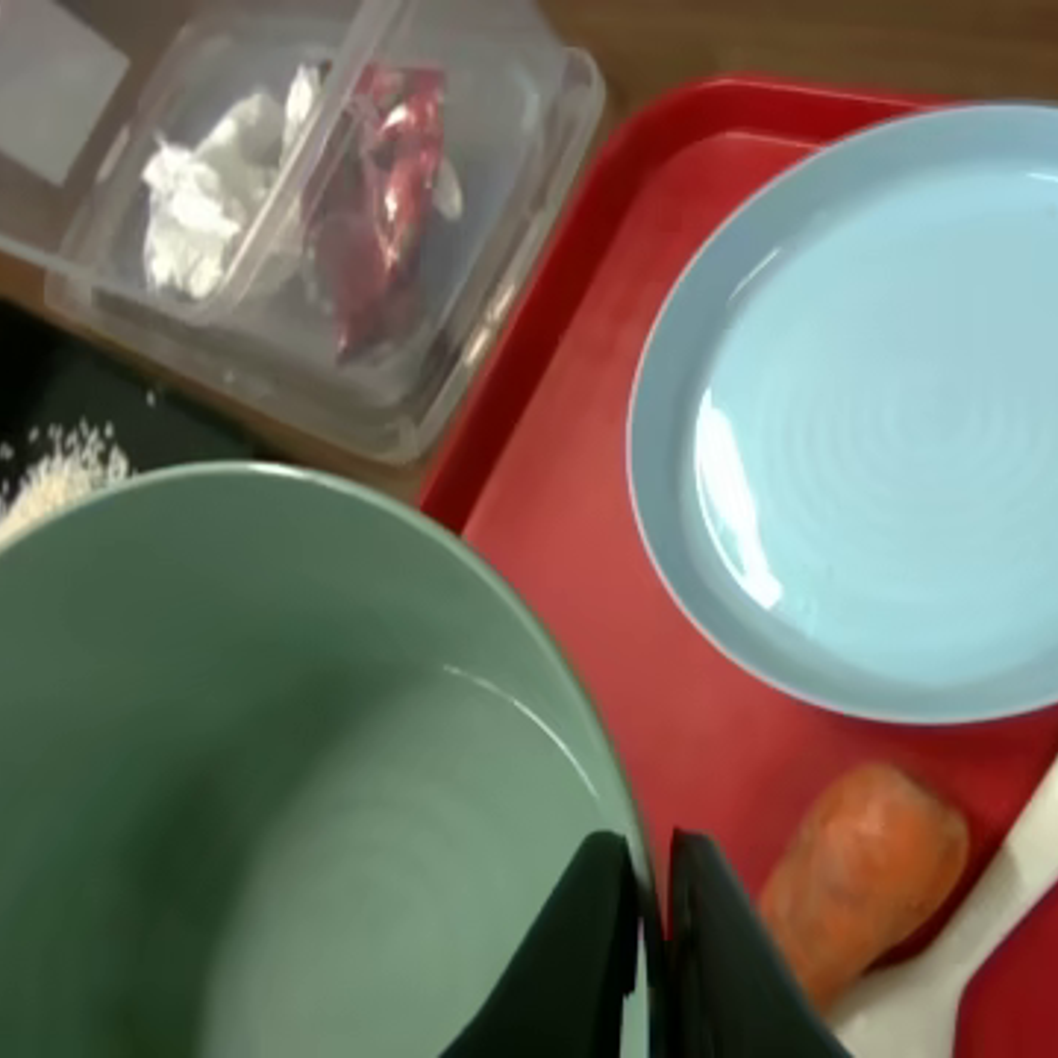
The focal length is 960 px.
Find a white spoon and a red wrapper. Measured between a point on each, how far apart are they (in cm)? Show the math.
White spoon: pixel (894, 1018), depth ~ 23.5 cm
Red wrapper: pixel (371, 204), depth ~ 33.4 cm
Offset in the image plane ~ 28.3 cm
Depth offset = 33.4 - 23.5 = 9.9 cm
Distance = sqrt(offset in the image plane**2 + depth offset**2) = sqrt(28.3**2 + 9.9**2) = 30.0 cm
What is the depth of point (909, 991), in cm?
23.6
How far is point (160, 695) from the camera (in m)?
0.143
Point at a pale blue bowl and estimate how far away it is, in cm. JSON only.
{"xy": [971, 401], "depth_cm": 27.7}
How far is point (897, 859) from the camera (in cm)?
22.0
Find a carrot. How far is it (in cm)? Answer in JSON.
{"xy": [862, 883], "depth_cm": 22.1}
